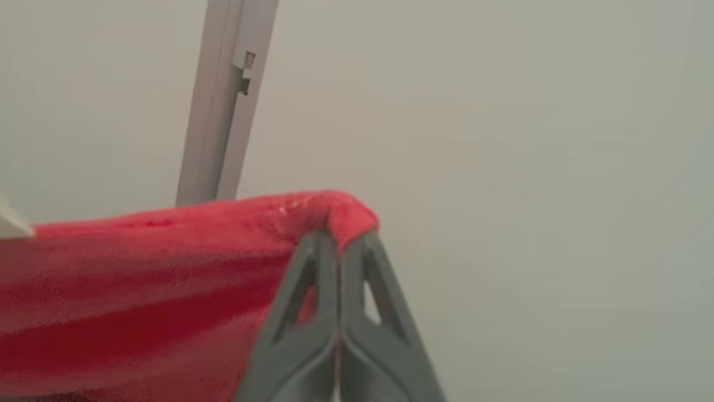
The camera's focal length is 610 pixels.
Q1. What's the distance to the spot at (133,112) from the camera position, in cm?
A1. The spot at (133,112) sits about 52.8 centimetres away.

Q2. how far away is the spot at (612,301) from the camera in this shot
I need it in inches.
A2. The depth is 17.9 inches.

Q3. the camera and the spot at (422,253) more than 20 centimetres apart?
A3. yep

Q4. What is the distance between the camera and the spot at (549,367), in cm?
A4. Roughly 48.0 centimetres from the viewpoint.

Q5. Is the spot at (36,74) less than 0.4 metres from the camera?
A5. nope

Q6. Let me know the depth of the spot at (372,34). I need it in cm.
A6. 44.8 centimetres or so.

